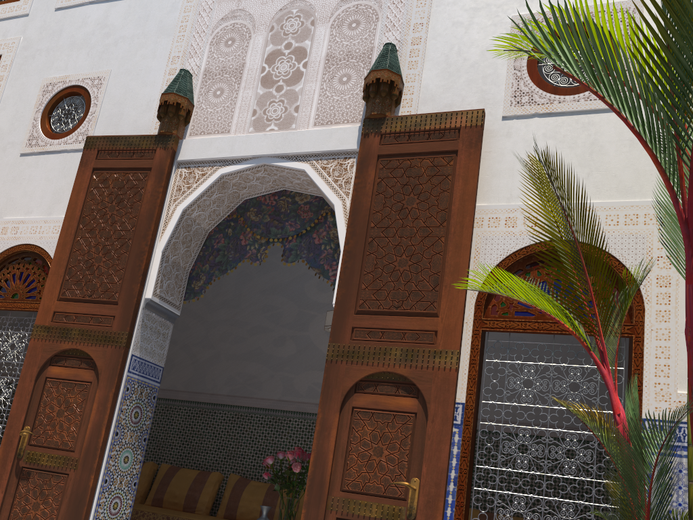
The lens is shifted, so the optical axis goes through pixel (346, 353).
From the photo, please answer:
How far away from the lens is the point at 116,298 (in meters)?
3.05

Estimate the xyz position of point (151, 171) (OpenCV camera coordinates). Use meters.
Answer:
(-1.05, -0.98, 3.21)

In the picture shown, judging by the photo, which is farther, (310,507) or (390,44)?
(390,44)

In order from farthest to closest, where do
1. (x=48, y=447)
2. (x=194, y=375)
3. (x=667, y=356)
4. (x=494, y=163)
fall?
(x=194, y=375) > (x=48, y=447) > (x=494, y=163) > (x=667, y=356)

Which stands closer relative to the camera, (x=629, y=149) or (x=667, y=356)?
(x=667, y=356)

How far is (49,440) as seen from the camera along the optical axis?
2931 millimetres

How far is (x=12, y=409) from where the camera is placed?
9.88 feet

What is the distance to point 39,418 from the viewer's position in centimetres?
298

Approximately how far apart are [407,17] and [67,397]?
2.58 meters

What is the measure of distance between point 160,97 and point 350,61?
1167 mm

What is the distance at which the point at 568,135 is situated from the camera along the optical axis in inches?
101

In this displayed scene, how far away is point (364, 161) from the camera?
110 inches

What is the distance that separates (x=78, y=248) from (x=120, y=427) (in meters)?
1.01

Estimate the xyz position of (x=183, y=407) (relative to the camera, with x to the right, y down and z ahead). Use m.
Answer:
(-1.53, 0.50, 5.55)

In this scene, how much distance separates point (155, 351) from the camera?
10.4 feet

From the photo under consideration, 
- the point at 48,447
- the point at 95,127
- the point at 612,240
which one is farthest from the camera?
the point at 95,127

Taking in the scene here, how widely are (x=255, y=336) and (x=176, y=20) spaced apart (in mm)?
2678

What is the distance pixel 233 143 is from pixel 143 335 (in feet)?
3.67

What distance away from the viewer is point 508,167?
8.62 ft

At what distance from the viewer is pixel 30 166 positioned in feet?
12.0

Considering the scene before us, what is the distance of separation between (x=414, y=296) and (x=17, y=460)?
211 centimetres

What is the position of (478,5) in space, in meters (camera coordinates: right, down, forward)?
(0.65, -1.71, 2.91)

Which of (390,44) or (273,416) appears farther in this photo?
(273,416)
